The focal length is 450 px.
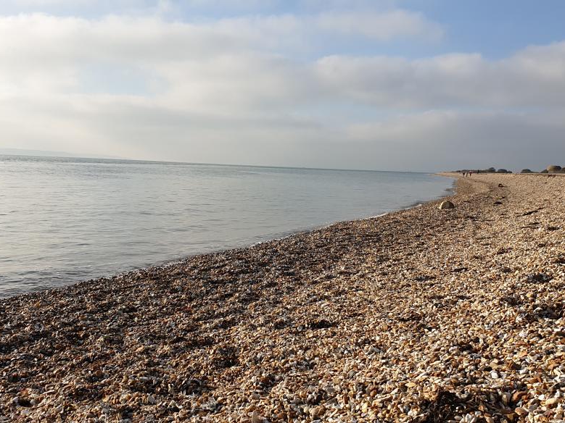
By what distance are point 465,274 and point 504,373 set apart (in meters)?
5.99

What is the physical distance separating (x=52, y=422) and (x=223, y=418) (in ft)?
7.47

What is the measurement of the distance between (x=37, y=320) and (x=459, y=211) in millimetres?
24387

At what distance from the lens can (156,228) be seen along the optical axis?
23.8 m

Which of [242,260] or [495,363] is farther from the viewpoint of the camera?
[242,260]

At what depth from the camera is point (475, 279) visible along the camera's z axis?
10167 millimetres

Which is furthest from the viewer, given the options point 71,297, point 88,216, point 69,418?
point 88,216

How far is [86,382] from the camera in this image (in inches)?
269

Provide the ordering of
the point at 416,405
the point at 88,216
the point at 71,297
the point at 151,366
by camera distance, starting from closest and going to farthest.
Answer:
the point at 416,405
the point at 151,366
the point at 71,297
the point at 88,216

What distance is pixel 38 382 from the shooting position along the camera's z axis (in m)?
6.90

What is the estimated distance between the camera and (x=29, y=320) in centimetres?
966

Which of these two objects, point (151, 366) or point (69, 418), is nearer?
point (69, 418)

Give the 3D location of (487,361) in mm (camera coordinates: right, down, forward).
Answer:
(2562, 1876, 5701)

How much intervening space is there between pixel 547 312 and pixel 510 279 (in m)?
2.47

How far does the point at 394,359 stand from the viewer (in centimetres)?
636

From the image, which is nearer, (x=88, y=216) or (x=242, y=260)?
(x=242, y=260)

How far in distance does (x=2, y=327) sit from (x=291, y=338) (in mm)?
6214

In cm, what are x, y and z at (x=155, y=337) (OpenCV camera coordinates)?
(-247, 246, 859)

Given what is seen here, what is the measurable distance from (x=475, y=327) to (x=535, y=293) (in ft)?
6.19

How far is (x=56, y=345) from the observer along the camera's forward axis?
27.4 feet

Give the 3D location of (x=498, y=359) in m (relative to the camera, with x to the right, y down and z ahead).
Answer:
(2.68, 1.85, 5.67)

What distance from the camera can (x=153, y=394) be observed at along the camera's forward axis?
6.32 meters

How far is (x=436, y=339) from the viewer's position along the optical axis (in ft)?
22.2
